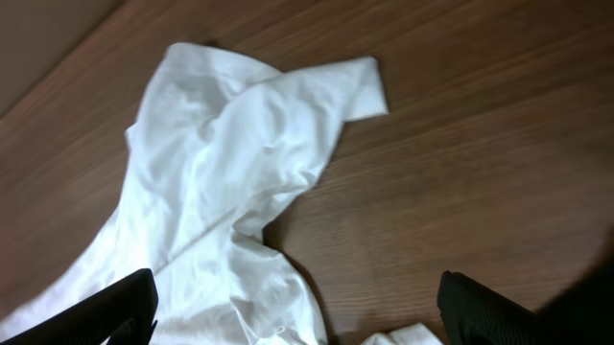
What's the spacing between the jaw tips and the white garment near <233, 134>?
about 8.6 inches
